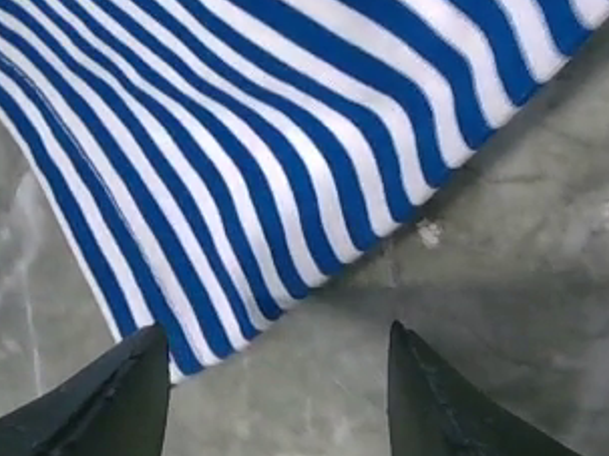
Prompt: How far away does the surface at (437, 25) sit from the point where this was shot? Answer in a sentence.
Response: I'd say 118mm.

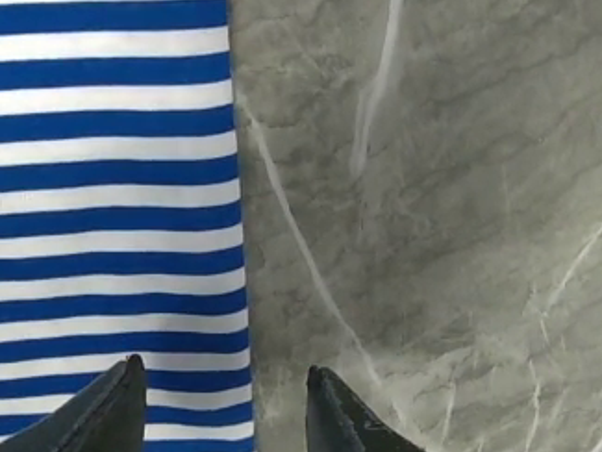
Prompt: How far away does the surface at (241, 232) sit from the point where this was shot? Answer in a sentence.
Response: I'd say 156mm.

